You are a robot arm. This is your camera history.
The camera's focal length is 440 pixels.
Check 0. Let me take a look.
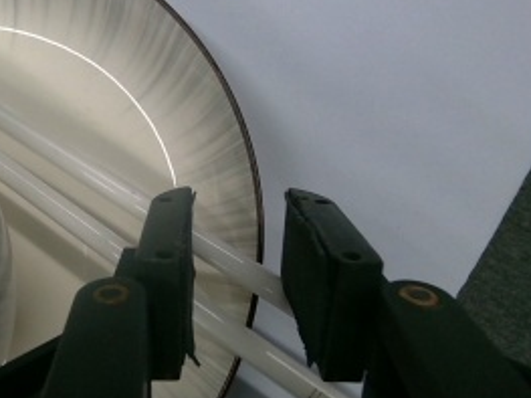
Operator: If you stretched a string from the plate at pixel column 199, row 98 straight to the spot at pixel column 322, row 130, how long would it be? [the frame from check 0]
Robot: 2.0 inches
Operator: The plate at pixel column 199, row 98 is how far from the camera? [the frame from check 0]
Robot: That's 5.1 inches.
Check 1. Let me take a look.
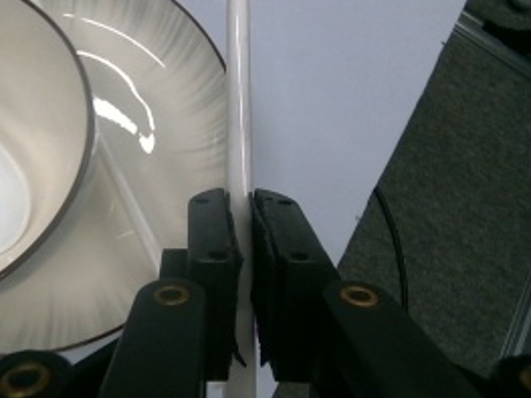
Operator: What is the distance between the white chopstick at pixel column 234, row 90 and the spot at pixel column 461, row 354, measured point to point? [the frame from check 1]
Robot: Close to 39.3 inches.
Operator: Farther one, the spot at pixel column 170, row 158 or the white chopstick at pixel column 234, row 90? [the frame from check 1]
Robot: The spot at pixel column 170, row 158 is the more distant one.
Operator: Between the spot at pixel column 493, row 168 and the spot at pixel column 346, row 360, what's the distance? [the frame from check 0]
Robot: roughly 4.8 inches
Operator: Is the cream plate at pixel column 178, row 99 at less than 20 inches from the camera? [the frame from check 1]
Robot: yep
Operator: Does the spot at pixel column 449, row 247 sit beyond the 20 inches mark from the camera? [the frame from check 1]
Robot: yep
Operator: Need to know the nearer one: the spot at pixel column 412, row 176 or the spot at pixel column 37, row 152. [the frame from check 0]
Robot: Closer: the spot at pixel column 37, row 152
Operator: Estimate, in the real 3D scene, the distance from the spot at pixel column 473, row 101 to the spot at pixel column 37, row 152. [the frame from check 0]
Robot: approx 6.1 inches
